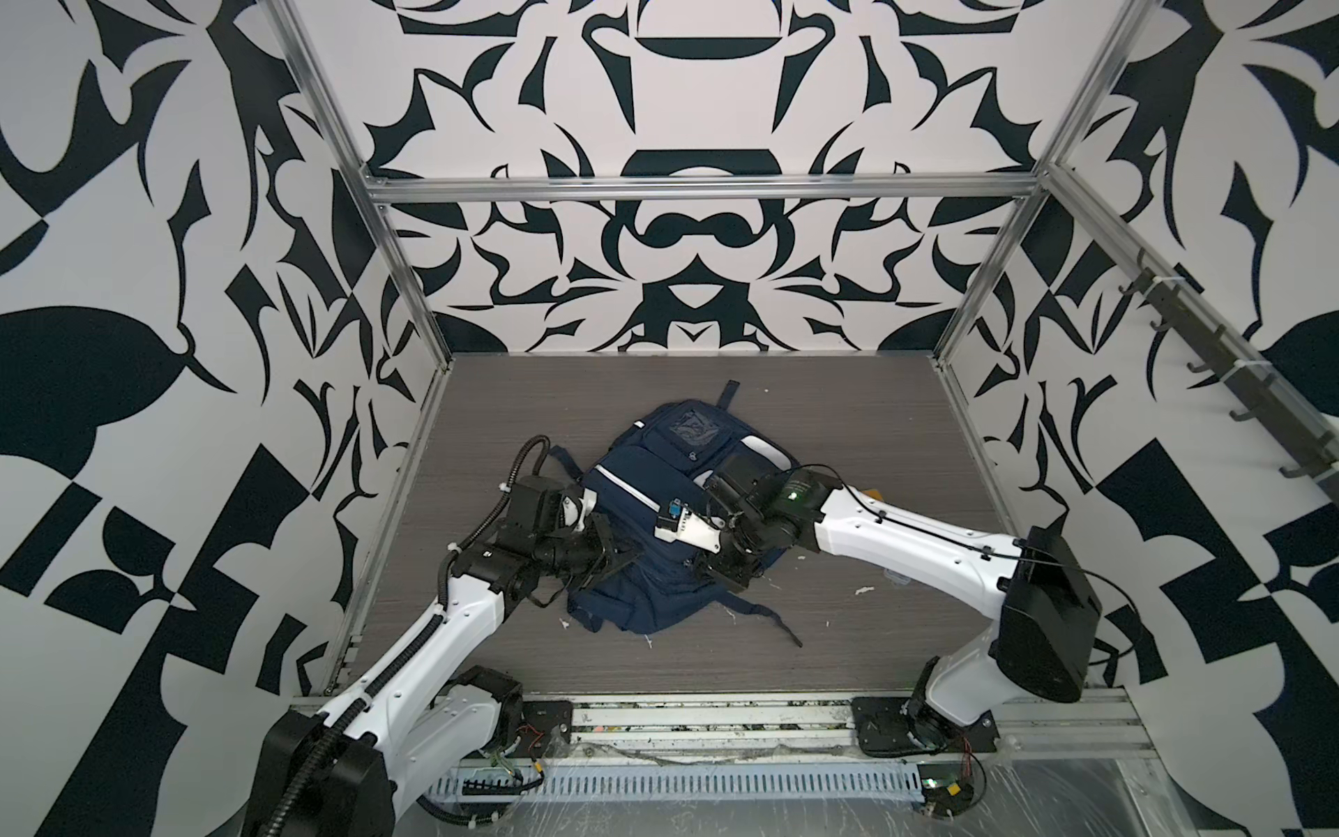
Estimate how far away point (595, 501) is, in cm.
80.0
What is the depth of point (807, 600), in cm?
88.0
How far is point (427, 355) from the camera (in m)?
1.25
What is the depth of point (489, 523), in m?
0.65
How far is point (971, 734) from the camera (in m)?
0.75
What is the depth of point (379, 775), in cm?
40.9
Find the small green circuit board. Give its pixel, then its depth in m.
(947, 789), 0.716 m
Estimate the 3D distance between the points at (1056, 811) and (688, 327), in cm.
101.8
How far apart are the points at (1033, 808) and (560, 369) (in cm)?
111.7
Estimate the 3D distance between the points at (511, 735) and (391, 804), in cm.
26.0
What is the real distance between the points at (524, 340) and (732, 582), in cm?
82.1
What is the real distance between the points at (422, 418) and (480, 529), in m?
0.66
